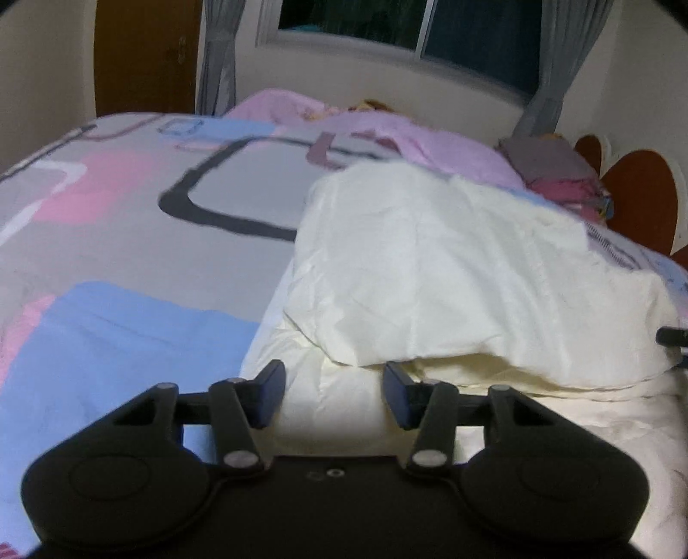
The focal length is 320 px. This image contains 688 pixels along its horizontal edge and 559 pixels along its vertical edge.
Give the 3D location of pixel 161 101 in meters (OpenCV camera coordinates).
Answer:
(-0.982, -1.038, 1.307)

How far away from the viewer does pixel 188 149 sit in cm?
36.3

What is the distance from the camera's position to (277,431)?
0.441 ft

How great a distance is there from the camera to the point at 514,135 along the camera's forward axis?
1509mm

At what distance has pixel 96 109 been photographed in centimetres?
126.4

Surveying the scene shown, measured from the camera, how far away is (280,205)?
0.295 meters

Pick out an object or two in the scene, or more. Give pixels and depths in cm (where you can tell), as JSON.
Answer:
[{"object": "cream puffer jacket", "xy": [452, 275]}, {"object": "brown headboard", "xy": [632, 189]}, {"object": "pink blanket", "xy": [387, 133], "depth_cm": 47.0}, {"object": "bedspread", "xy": [129, 258], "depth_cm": 21.2}]

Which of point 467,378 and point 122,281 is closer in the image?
point 467,378

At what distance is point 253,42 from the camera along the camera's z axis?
1.202m

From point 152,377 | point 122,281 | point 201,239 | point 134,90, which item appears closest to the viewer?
point 152,377

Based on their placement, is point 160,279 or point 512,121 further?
point 512,121

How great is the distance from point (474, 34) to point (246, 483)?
1954mm

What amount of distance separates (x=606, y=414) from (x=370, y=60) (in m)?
1.732

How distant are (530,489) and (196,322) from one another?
192mm

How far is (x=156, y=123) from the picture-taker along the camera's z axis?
0.430 metres

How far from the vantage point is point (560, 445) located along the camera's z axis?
56mm

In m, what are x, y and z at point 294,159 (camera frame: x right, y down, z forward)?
(-0.061, -0.169, 0.379)

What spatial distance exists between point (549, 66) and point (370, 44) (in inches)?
39.73
